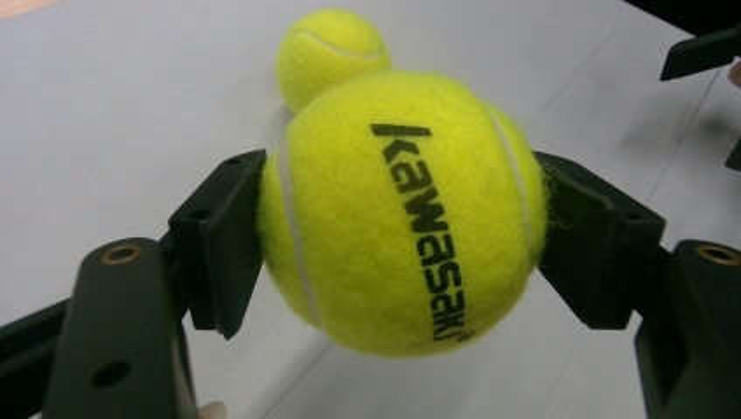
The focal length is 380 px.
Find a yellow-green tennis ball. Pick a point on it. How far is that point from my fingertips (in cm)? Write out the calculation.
Where the fingertips would meet: at (387, 193), depth: about 10.8 cm
Yellow-green tennis ball: at (402, 208), depth: about 7.6 cm
Forward = object depth - fingertip depth = 7.6 - 10.8 = -3.2 cm
Right of the fingertips: about 0.2 cm
Down from the fingertips: about 0.4 cm
Total distance = sqrt(forward^2 + right^2 + down^2) = sqrt((-3.2)^2 + 0.2^2 + 0.4^2) = 3.2 cm
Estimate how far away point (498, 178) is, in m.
0.079
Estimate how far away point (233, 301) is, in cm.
8.4
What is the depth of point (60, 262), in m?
0.171
